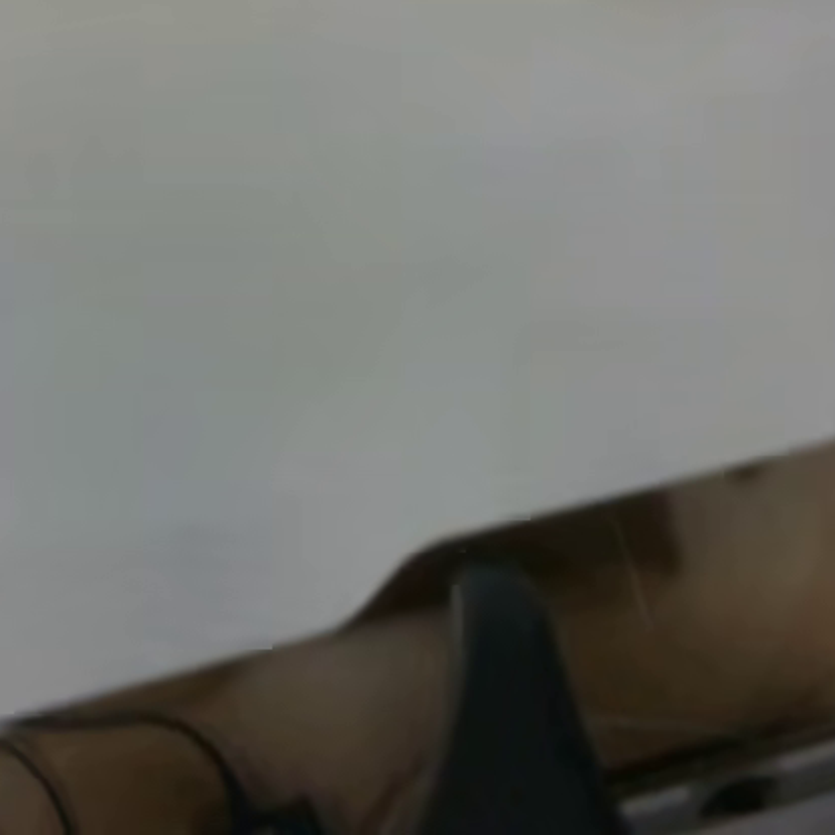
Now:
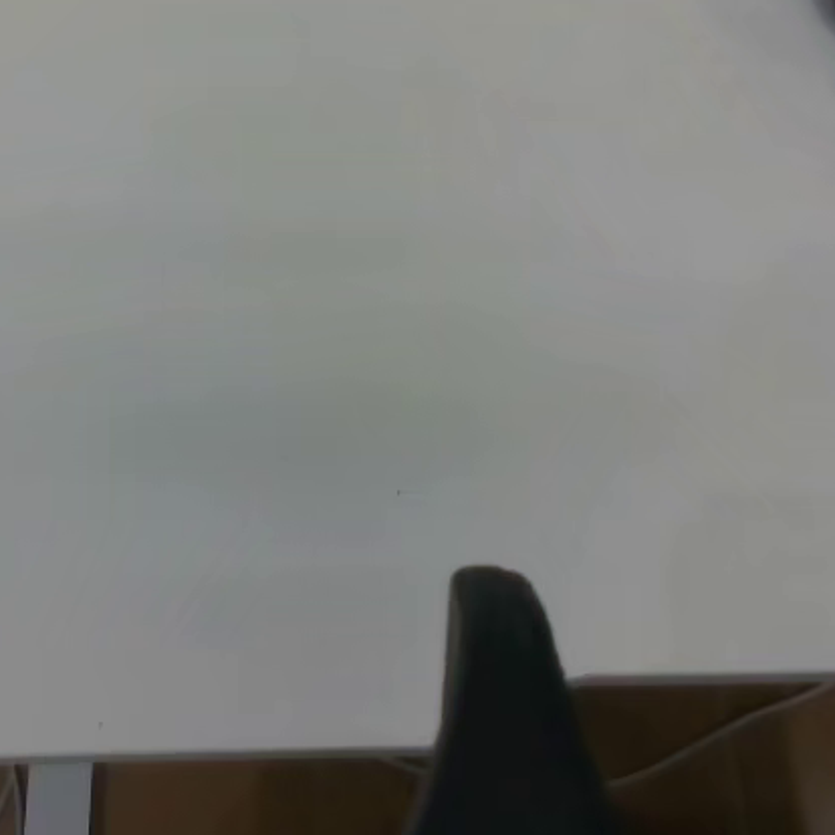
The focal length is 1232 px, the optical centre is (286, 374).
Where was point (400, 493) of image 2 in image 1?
[243, 416]
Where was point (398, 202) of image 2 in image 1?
[181, 120]
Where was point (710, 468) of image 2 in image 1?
[516, 328]
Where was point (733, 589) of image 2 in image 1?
[551, 436]
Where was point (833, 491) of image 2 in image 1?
[626, 324]
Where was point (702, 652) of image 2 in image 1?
[533, 499]
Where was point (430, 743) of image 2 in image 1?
on the gripper
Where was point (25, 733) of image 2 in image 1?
out of view
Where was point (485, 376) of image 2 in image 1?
[299, 283]
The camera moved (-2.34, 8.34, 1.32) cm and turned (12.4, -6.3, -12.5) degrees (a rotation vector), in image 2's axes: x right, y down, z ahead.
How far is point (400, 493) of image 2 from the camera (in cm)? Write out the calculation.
In image 1: (243, 416)
Lens distortion: small
With the camera's turn undone = (243, 416) rotated by (-12.4, 6.3, 12.5) degrees = (341, 692)
Shift in y = 692 - 493 = 199 px
Pixels from centre = 692 - 374 = 318 px
Depth = (focal length * move down - pixels from centre * move ahead) / shift = (1232 * 8.34 - 318 * 1.32) / 199 = (10274.88 - 419.76) / 199 = 9855.12 / 199 = 49.5 cm
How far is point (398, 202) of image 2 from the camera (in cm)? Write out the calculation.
In image 1: (181, 120)
Lens distortion: small
With the camera's turn undone = (181, 120) rotated by (-12.4, 6.3, 12.5) degrees = (344, 387)
Shift in y = 387 - 202 = 185 px
Pixels from centre = 387 - 374 = 13 px
Depth = (focal length * move down - pixels from centre * move ahead) / shift = (1232 * 8.34 - 13 * 1.32) / 185 = (10274.88 - 17.16) / 185 = 10257.72 / 185 = 55.4 cm
